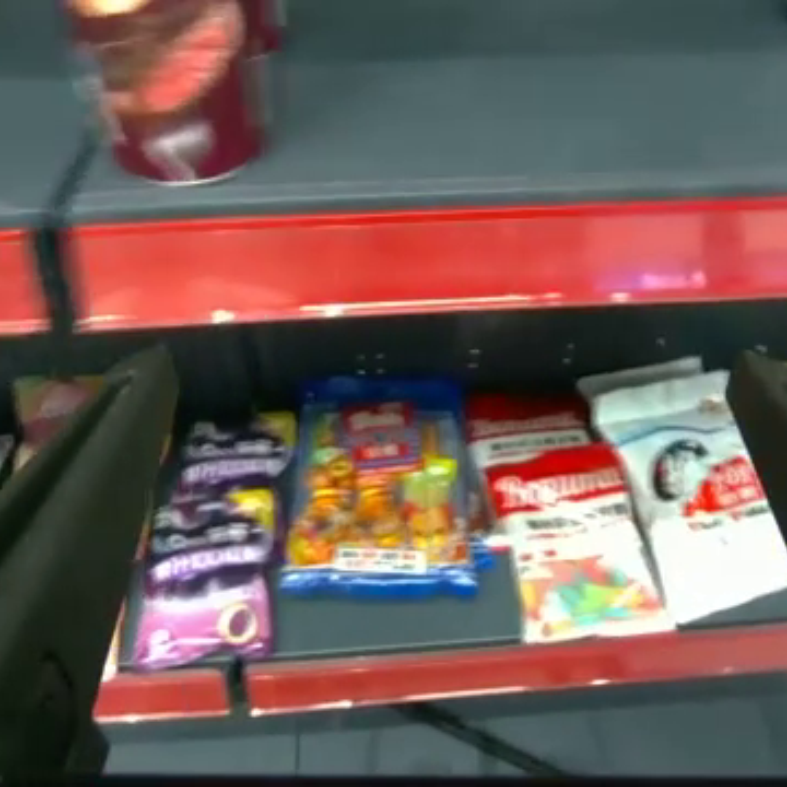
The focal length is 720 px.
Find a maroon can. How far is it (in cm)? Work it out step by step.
Position in the image: (169, 47)
Endpoints: (97, 96), (251, 77)
Span in the image = √((251 − 97)² + (96 − 77)²) = 155 px
True span ≈ 5.8 cm
Depth = focal length × true span ÷ span in the image = 720 × 5.8 ÷ 155 = 26.9 cm
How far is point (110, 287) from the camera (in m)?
0.28
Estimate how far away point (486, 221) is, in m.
0.28
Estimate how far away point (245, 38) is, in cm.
27.4
